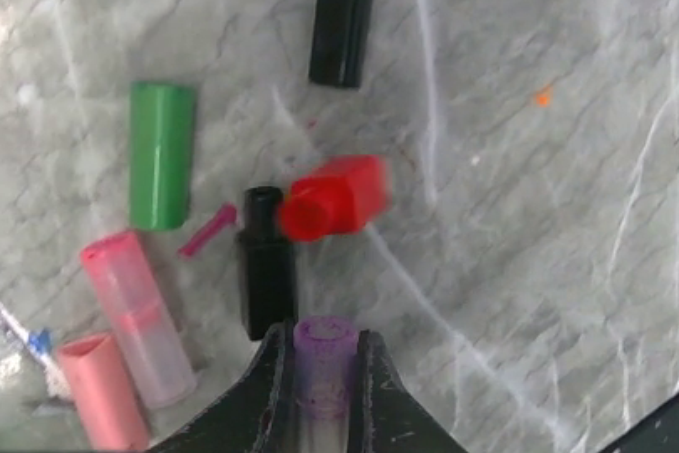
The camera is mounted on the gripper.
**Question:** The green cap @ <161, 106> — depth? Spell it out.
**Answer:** thirteen centimetres

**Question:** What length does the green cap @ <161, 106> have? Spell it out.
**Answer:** three centimetres

